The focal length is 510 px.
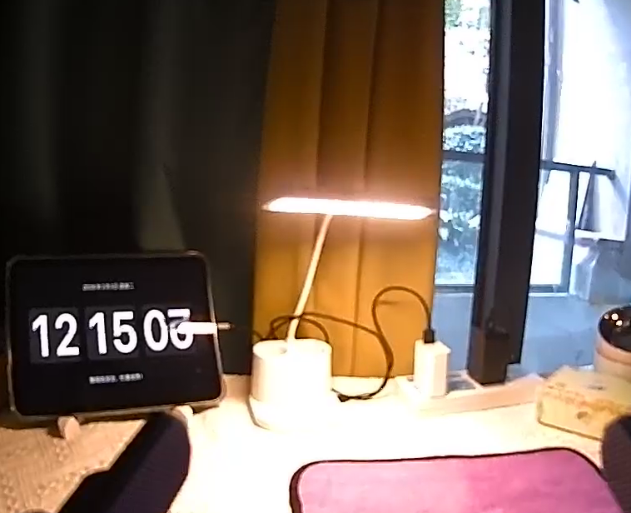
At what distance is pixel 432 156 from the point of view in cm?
57.4

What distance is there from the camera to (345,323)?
0.64m

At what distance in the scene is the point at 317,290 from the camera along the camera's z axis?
634 millimetres

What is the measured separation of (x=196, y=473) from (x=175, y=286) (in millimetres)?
230

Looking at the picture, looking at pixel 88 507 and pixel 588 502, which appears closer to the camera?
pixel 88 507

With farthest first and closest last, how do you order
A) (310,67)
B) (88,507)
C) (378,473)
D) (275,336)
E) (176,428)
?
(275,336) > (310,67) > (378,473) > (176,428) > (88,507)

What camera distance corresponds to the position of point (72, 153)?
22.36 inches

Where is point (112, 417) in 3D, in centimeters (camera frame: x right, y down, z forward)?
(-23.4, 17.7, 52.6)

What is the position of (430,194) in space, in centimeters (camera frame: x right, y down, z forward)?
(13.4, -7.4, 58.5)

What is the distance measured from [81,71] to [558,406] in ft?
2.25

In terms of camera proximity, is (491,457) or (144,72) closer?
(491,457)

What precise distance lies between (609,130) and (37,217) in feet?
7.89

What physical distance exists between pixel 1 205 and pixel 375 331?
515 millimetres

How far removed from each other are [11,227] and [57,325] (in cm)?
16.1

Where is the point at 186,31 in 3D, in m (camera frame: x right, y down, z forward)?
(-0.158, -0.263, 0.547)

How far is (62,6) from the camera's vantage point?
1.717 feet

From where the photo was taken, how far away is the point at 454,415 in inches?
22.48

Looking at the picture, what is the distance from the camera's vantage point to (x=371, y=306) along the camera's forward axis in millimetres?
639

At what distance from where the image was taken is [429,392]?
572mm

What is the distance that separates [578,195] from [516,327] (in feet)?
6.31

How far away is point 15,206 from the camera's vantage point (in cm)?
56.5

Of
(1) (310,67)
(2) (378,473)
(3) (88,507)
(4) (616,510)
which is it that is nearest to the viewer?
(3) (88,507)

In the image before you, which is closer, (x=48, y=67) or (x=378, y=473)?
(x=378, y=473)
